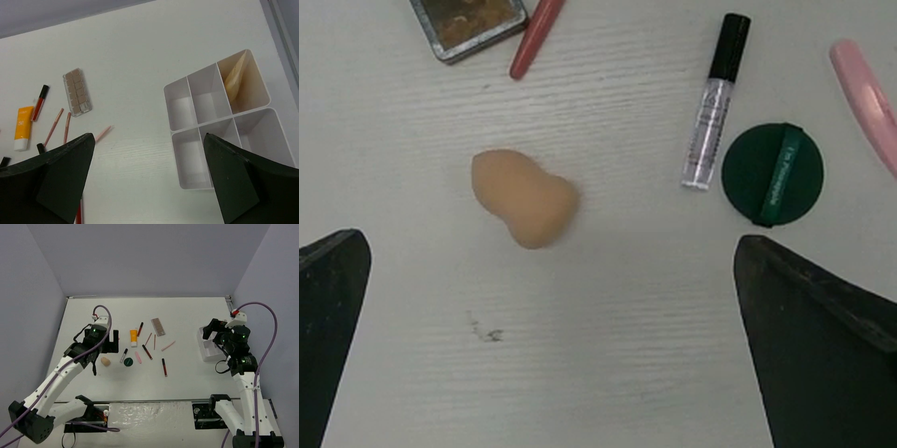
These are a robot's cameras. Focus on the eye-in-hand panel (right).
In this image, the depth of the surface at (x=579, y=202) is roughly thirty-two centimetres.
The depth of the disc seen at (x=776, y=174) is thirty-one centimetres.
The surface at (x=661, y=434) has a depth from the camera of thirty-three centimetres.
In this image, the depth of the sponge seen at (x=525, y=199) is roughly twenty-nine centimetres.
